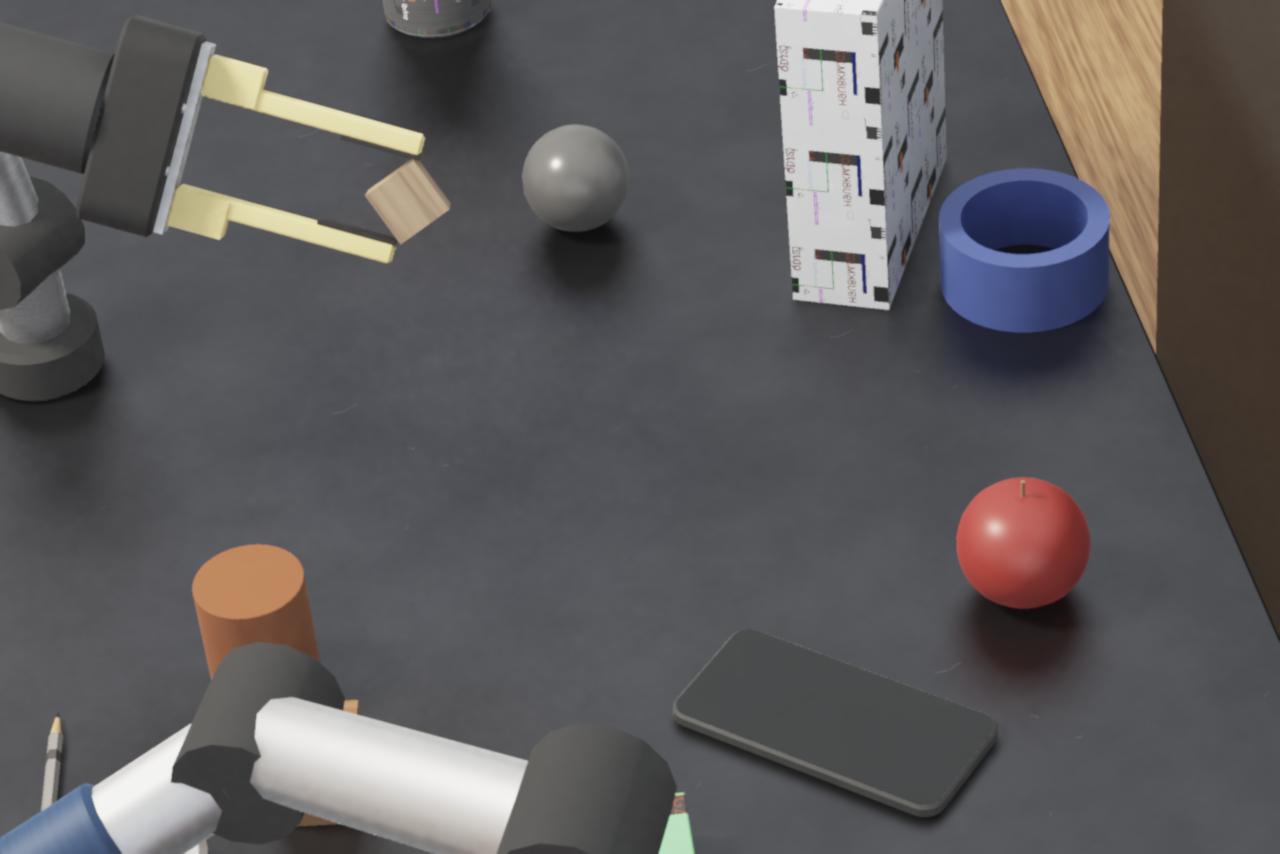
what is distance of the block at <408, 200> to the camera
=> The depth is 181cm.
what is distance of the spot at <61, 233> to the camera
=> The depth is 203cm.
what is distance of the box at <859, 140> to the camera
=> The depth is 200cm.
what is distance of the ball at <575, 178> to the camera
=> The depth is 212cm.
